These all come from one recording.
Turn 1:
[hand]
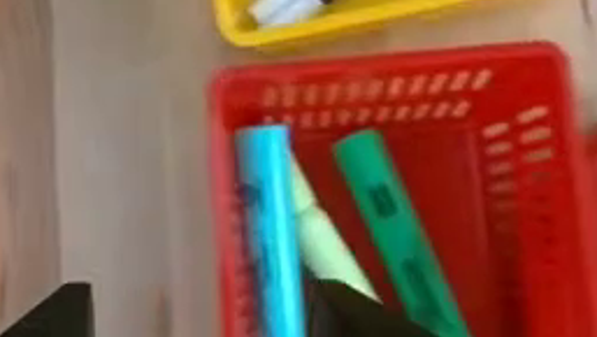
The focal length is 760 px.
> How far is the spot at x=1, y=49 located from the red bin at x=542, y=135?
I get 207 millimeters.
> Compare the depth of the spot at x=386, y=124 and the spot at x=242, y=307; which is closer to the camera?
The nearer one is the spot at x=242, y=307.
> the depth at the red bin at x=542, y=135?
Roughly 267 millimeters from the viewpoint.
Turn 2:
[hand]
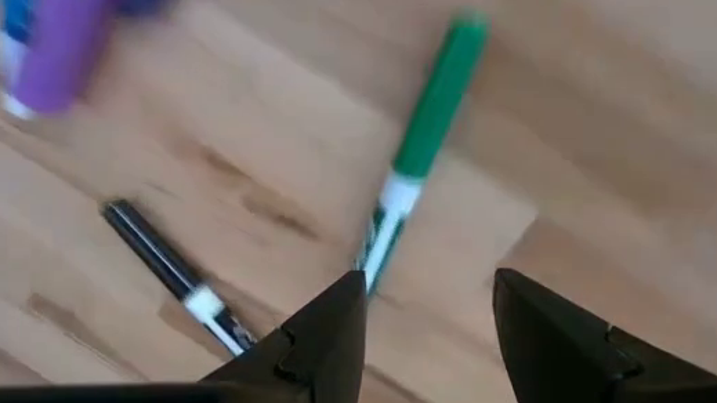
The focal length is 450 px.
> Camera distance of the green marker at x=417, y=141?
The green marker at x=417, y=141 sits about 131 millimeters away.
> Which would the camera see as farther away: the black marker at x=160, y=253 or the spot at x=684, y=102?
My answer is the black marker at x=160, y=253.
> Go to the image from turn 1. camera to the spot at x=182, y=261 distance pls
Approximately 292 millimeters.
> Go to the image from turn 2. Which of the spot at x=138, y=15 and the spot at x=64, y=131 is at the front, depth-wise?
Closer: the spot at x=138, y=15
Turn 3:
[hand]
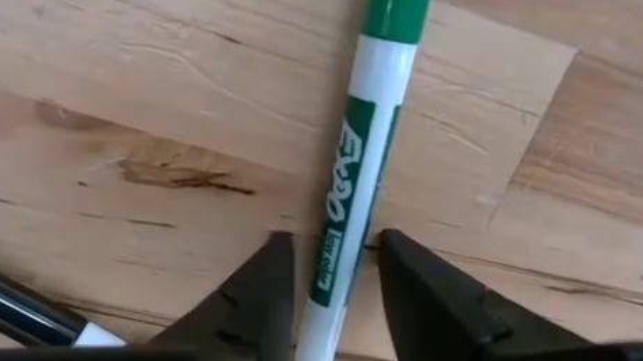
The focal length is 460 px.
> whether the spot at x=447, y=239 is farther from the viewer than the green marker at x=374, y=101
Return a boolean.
true
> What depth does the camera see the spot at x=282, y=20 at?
Estimated at 81 millimeters.
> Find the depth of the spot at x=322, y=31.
Close to 83 millimeters.
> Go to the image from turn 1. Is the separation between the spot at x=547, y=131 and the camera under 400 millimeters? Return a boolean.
true
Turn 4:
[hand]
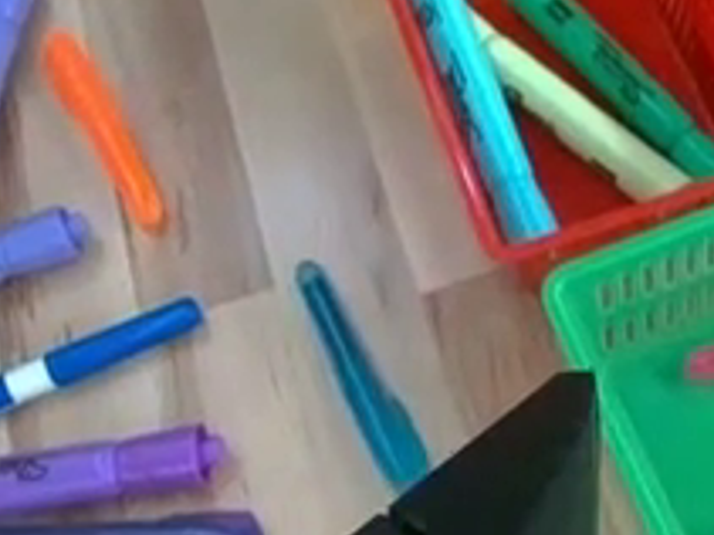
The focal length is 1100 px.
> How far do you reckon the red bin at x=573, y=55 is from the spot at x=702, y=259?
Roughly 106 millimeters.
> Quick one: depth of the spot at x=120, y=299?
It's about 397 millimeters away.
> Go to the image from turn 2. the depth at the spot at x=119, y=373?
240 millimeters or so.
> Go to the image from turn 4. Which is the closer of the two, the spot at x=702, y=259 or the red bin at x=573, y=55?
The closer one is the spot at x=702, y=259.
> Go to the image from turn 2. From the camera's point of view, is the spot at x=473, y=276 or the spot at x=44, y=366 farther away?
The more distant is the spot at x=44, y=366.
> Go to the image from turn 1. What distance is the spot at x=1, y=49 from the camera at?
Maybe 297 millimeters.
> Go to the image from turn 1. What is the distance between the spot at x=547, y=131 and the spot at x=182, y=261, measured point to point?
About 136 millimeters apart.
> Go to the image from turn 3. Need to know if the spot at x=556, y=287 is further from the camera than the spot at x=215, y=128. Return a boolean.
true
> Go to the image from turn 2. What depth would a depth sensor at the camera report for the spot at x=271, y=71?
Its depth is about 149 millimeters.
